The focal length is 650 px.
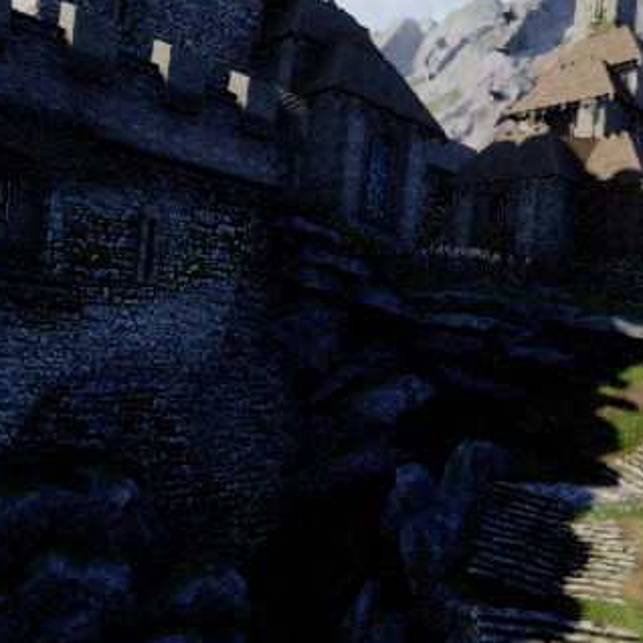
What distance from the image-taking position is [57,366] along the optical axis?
65.0 feet

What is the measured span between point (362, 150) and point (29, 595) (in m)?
20.3

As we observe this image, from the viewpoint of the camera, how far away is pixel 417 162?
97.4 feet

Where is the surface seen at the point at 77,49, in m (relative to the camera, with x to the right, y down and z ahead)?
(-6.97, -7.78, 18.84)

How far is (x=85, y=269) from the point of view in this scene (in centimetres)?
2024

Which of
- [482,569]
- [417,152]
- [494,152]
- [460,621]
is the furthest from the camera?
[494,152]

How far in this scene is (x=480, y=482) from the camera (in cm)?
2183

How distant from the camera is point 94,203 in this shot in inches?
799

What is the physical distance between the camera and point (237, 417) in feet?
77.9

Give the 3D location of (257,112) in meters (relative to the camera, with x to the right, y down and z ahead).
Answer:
(-2.23, -7.37, 23.02)

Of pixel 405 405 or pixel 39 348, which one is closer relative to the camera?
pixel 39 348

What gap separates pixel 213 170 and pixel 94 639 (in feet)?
48.7

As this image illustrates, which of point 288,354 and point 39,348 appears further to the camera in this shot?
point 288,354

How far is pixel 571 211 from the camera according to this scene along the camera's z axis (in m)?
33.6

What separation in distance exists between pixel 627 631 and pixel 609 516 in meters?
4.21

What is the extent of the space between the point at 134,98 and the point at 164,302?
6.56 meters

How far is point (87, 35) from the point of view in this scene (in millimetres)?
19005

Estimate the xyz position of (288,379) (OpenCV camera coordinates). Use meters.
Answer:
(-1.27, 2.24, 24.98)

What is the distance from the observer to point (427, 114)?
99.5ft

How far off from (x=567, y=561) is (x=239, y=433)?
11.7 meters

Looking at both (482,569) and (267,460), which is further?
(267,460)

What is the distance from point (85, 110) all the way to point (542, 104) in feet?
95.8

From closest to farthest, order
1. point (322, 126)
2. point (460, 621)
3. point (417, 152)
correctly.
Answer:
point (460, 621)
point (322, 126)
point (417, 152)
